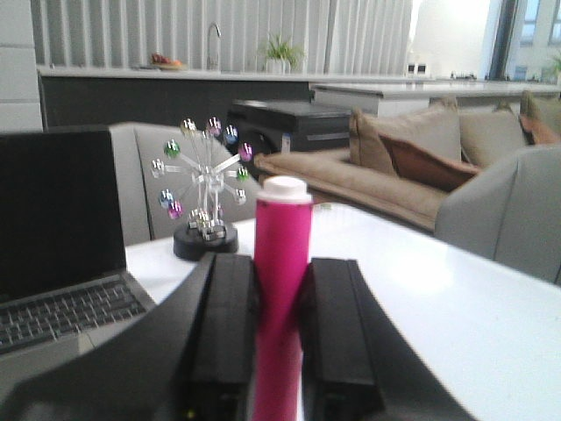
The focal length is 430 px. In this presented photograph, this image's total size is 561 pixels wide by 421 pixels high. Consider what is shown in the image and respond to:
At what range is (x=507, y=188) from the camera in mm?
1012

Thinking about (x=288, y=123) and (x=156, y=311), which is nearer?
(x=156, y=311)

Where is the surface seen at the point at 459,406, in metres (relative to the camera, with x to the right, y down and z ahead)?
(0.028, 0.034, 0.068)

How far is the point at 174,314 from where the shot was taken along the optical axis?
83 millimetres

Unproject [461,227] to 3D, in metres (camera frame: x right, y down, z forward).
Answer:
(0.431, 0.087, 1.033)

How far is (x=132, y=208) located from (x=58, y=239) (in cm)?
30.5

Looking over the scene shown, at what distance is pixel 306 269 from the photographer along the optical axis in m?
0.110

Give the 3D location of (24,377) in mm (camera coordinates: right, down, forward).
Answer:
(-238, 173, 401)

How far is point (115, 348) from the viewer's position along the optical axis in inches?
2.84

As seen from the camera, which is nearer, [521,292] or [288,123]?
[521,292]

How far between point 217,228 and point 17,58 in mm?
2491

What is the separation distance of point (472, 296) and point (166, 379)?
62.5 centimetres

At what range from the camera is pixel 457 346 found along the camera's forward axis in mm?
496

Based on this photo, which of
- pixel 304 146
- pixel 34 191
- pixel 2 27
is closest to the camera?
pixel 34 191

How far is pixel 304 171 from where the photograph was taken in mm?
1588

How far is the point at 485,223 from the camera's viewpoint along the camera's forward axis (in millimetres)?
1034

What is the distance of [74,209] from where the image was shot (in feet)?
1.813

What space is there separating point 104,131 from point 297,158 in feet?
3.759

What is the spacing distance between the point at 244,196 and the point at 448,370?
39.5 cm

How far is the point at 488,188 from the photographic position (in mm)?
1015

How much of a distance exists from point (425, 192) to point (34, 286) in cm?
107.9

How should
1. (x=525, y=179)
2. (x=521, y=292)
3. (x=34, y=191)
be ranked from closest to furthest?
(x=34, y=191) → (x=521, y=292) → (x=525, y=179)

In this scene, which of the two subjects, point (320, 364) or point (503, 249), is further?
point (503, 249)
